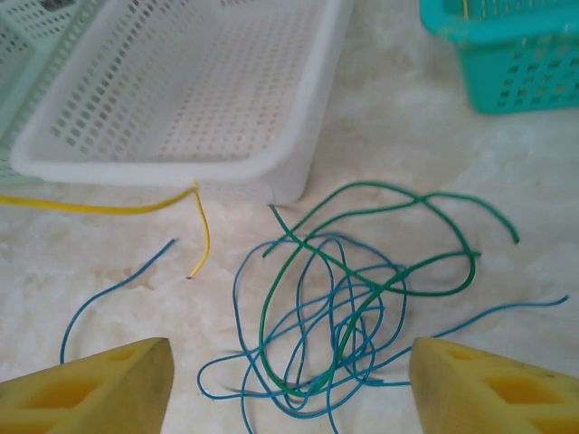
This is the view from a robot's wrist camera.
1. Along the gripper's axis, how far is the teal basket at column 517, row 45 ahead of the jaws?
About 14.7 centimeters.
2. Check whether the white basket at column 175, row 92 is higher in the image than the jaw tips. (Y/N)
Y.
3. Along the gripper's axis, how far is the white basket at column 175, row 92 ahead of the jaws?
About 37.0 centimeters.
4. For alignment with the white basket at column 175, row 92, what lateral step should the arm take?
Left by 13.2 centimeters.
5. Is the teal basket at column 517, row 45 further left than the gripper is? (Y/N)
N.
